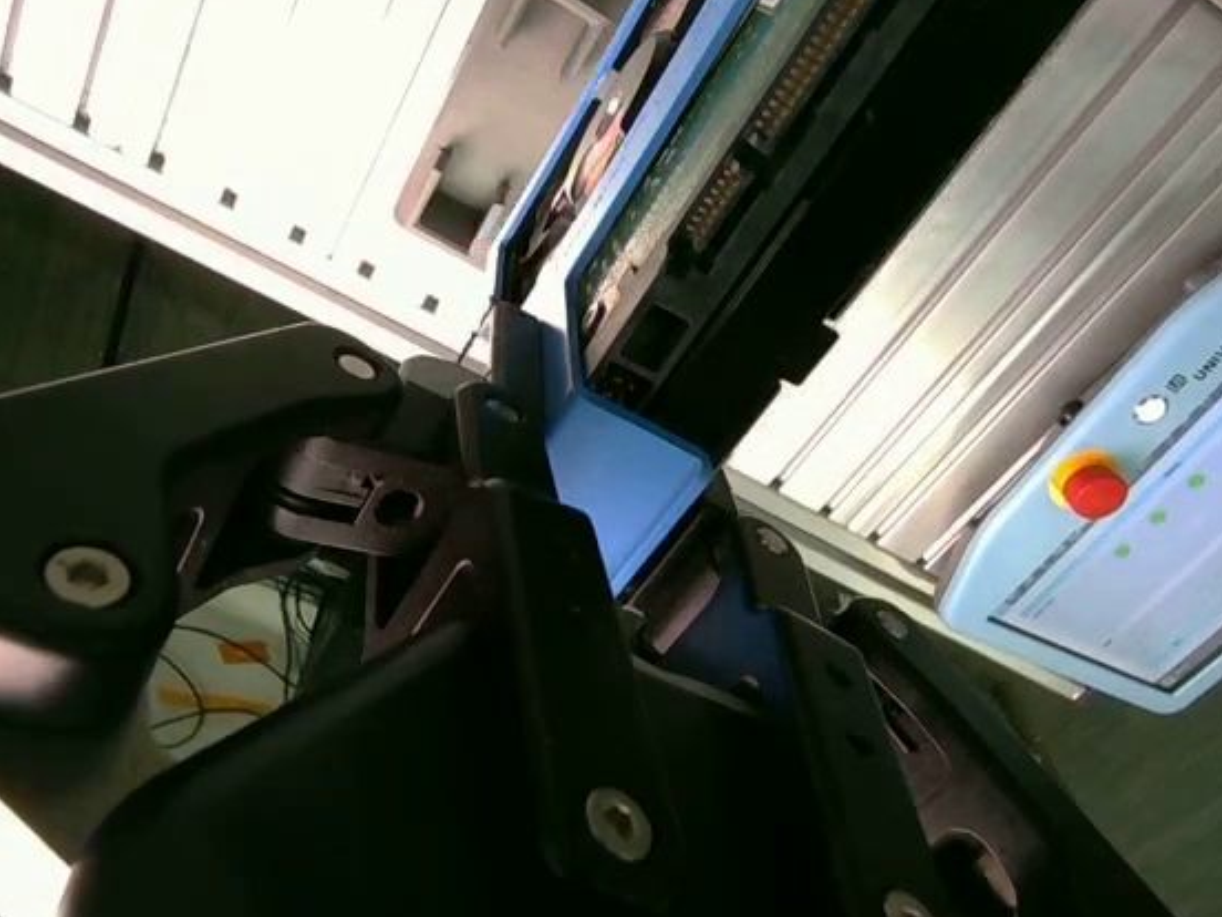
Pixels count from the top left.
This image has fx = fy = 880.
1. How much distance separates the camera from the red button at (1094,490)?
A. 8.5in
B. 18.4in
B
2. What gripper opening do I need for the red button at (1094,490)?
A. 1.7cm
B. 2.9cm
B
